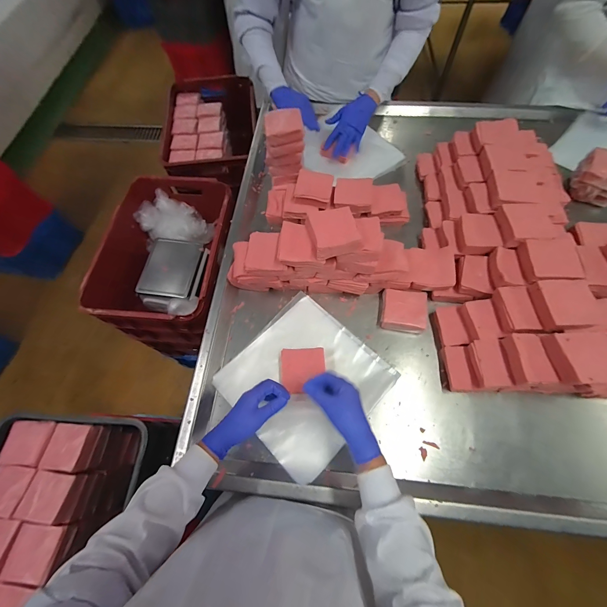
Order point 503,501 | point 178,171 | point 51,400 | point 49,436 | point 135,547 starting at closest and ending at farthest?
point 135,547
point 503,501
point 49,436
point 178,171
point 51,400

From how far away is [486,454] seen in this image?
54.4 centimetres

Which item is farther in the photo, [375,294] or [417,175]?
[417,175]

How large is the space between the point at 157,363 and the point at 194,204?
0.929m

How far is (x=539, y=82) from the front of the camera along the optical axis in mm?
953

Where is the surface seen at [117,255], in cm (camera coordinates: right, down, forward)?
(-70.3, -18.0, 108.3)

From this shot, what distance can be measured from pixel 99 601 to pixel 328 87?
4.023 feet

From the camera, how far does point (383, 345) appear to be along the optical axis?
0.638 m

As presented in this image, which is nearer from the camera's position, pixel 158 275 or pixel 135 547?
pixel 135 547

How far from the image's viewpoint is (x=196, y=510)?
43.2 centimetres

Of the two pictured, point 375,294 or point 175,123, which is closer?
point 375,294

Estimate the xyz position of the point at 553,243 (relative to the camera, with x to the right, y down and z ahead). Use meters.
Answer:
(0.509, -0.123, 0.584)

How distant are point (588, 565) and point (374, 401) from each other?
1.365 metres

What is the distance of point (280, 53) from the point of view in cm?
87.4

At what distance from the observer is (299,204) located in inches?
29.01

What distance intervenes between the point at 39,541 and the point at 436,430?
33.44 inches

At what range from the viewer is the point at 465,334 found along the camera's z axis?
23.69 inches

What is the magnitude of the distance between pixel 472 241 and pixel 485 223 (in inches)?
2.50

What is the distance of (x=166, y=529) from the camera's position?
1.273ft

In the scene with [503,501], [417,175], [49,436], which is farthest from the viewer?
[417,175]

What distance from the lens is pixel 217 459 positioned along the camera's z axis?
0.457m

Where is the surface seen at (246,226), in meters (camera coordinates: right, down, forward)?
(-0.157, -0.213, 0.791)

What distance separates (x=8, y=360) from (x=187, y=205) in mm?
1474
